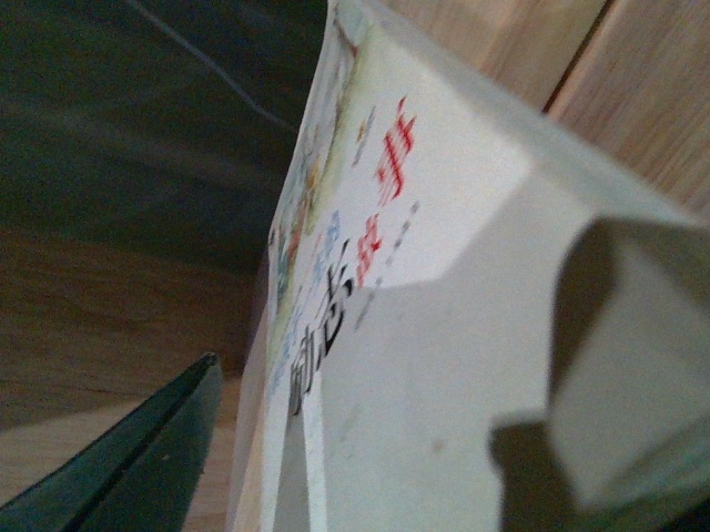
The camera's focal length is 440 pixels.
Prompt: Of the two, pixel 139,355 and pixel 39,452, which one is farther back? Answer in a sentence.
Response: Pixel 139,355 is the farther one.

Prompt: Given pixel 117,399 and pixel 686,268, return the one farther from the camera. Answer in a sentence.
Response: That's pixel 117,399.

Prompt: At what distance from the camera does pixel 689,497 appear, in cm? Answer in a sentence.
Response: That's 6.8 centimetres.

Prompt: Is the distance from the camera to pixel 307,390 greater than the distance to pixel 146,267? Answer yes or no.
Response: No

